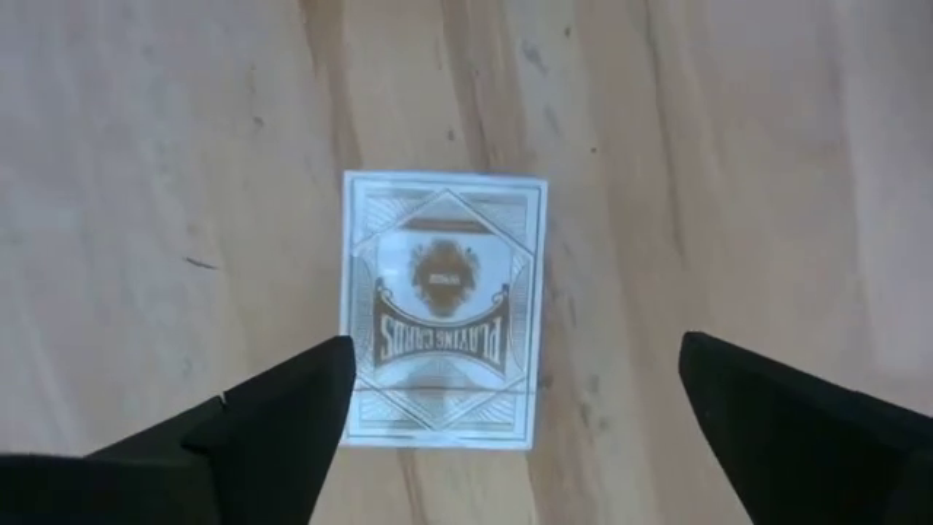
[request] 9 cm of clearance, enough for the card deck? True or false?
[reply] True
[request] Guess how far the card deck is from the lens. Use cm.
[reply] It's 15.5 cm away.
